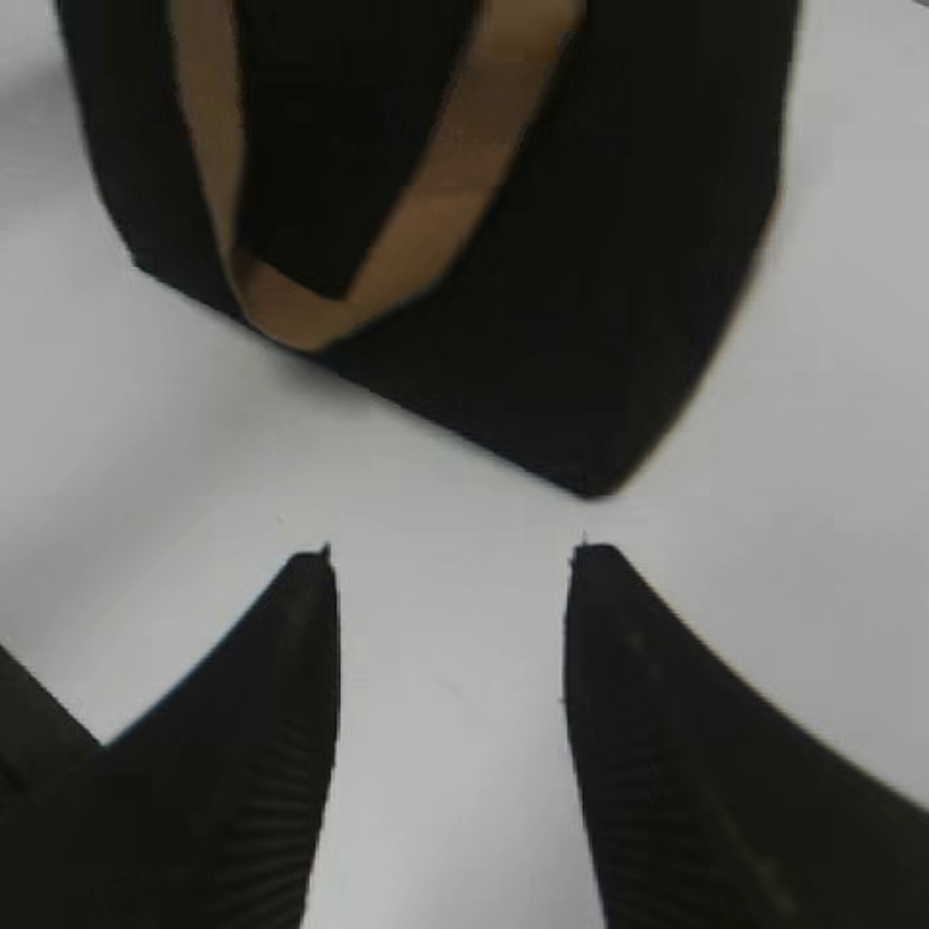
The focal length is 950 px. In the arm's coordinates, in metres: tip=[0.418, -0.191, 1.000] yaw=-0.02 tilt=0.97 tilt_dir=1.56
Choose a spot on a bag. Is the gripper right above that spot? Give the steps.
Bag: at (616, 291)
Going straight down, the gripper lands at: (454, 872)
Gap right in the picture ≈ 0.053 m
Gap up in the picture ≈ 0.155 m
Picture right, in the arm's axes = (cos(yaw), sin(yaw)) = (cos(-0.02), sin(-0.02)) = (1.000, -0.020)
Picture up, in the arm's axes = (-sin(yaw), cos(yaw)) = (0.020, 1.000)
Move = gap right * picture right + gap up * picture up = 0.053 * (1.000, -0.020) + 0.155 * (0.020, 1.000) = (0.056, 0.154) m
New position = tip + move = (0.418, -0.191) + (0.056, 0.154) = (0.474, -0.037) m
Length of the move = sqrt(0.056^2 + 0.154^2) = 0.164 m
Lined up (within 0.02 m)? 0.164 >= 0.02, so no
